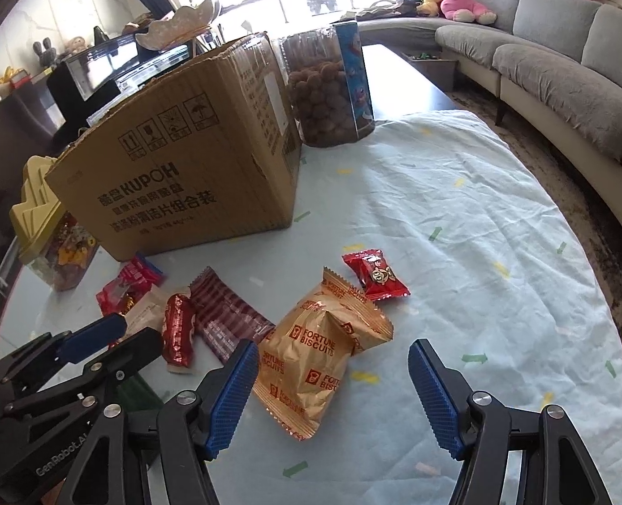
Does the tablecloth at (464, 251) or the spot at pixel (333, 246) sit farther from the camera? The spot at pixel (333, 246).
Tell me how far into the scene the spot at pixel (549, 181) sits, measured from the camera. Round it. 67 cm.
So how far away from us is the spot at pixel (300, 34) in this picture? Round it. 21 cm.
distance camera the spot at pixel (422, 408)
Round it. 12 cm.
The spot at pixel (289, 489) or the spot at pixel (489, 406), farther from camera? The spot at pixel (289, 489).
